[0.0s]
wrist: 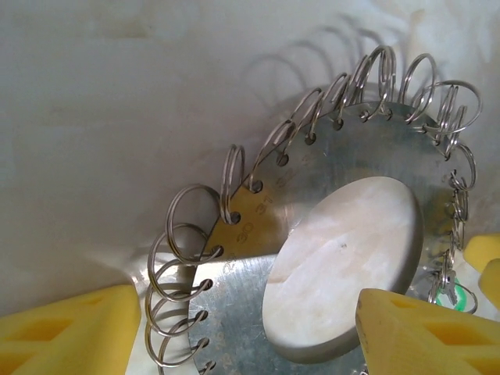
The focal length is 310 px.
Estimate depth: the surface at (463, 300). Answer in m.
0.196 meters
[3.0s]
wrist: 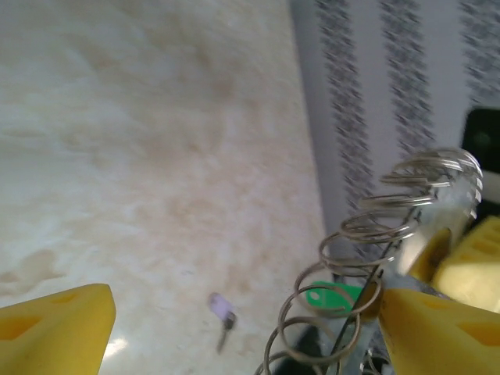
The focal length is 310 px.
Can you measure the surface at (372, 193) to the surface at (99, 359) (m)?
0.720 meters
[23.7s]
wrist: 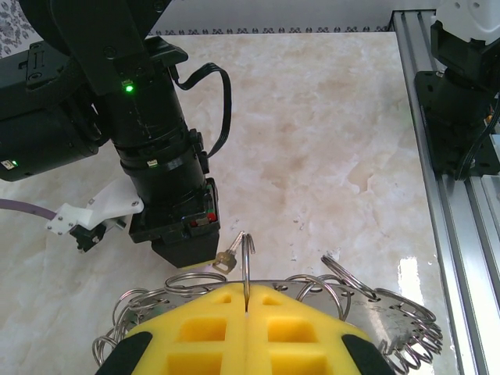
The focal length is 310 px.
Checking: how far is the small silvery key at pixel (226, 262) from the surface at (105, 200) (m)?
0.139 meters
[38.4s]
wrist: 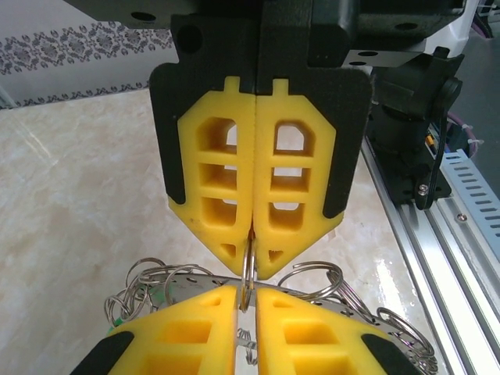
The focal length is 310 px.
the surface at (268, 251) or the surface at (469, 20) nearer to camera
the surface at (268, 251)
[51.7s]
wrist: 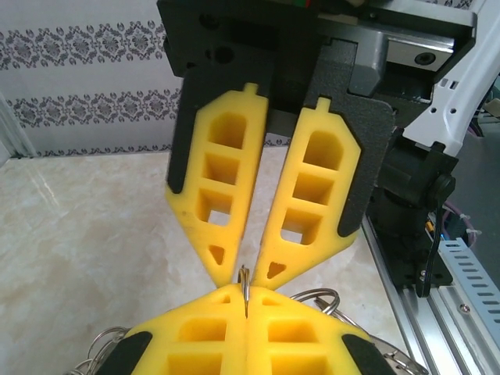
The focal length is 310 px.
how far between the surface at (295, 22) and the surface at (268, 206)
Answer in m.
0.424 meters
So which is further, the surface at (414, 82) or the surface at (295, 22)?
the surface at (414, 82)
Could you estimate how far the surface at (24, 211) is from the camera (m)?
0.536 meters
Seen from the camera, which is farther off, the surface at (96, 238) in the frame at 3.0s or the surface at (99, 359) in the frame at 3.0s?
the surface at (96, 238) in the frame at 3.0s
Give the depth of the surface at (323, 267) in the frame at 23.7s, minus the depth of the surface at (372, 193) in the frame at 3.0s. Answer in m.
-0.404 meters
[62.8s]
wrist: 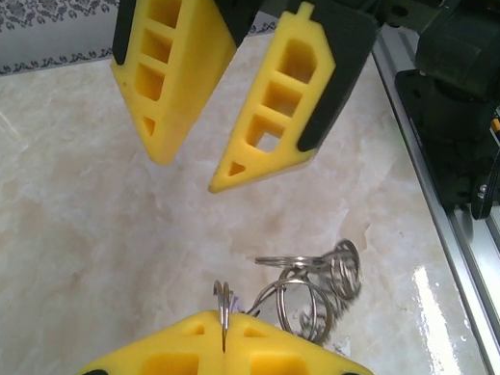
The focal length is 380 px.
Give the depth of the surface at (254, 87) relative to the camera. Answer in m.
0.113 meters
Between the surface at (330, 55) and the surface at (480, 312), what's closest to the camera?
the surface at (330, 55)
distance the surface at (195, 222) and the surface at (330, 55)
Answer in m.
0.315 meters
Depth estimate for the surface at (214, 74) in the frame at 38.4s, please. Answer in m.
0.072 meters
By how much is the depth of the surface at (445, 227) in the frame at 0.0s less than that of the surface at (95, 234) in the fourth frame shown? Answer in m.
0.257 meters
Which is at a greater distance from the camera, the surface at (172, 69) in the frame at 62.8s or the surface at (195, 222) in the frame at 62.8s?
the surface at (195, 222) in the frame at 62.8s
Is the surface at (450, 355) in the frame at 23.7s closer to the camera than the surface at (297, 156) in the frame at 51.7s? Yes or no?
no
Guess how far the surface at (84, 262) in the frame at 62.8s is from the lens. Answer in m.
0.387 meters
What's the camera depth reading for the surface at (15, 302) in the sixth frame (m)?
0.368 meters
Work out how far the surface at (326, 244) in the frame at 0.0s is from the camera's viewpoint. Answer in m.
0.125 meters
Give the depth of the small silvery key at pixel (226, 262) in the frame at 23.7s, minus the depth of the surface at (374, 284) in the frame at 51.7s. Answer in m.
-0.053 meters
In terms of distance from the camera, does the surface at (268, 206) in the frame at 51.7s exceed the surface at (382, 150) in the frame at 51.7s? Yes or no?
yes
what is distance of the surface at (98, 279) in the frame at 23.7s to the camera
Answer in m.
0.337 meters
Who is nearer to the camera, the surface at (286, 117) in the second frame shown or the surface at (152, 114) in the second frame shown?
the surface at (152, 114) in the second frame shown
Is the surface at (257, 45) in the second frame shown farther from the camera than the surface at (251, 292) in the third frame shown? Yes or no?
yes
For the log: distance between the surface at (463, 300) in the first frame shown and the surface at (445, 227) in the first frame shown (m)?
0.080 meters
